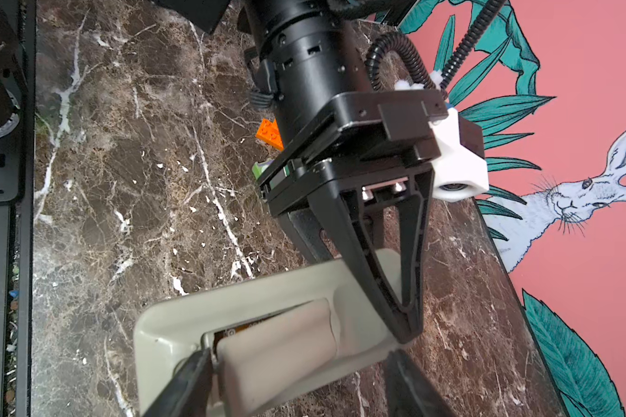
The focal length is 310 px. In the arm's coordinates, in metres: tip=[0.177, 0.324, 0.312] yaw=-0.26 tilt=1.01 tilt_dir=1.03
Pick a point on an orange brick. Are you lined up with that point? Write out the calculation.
Orange brick: at (269, 134)
Spot straight below the gripper: (261, 368)
Error right in the image ≈ 0.080 m
Error up in the image ≈ 0.298 m
Image right, in the arm's axes = (cos(yaw), sin(yaw)) = (cos(-0.26), sin(-0.26)) = (0.966, -0.257)
Image up, in the arm's axes = (-sin(yaw), cos(yaw)) = (0.257, 0.966)
Move = error right * image right + error up * image up = 0.080 * (0.966, -0.257) + 0.298 * (0.257, 0.966) = (0.154, 0.267) m
Target = tip + move = (0.177, 0.324) + (0.154, 0.267) = (0.331, 0.591) m
Length of the move = sqrt(0.154^2 + 0.267^2) = 0.308 m
Lined up (within 0.02 m)? 0.308 >= 0.02, so no
